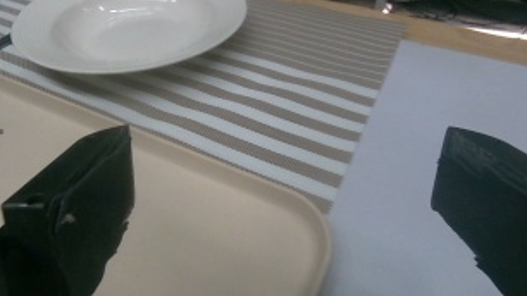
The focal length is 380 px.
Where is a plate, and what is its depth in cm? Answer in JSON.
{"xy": [128, 19], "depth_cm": 39.7}
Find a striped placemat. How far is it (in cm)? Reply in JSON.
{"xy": [266, 102], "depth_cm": 30.3}
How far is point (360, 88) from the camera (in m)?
0.315
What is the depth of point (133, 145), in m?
0.264
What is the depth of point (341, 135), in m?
0.274
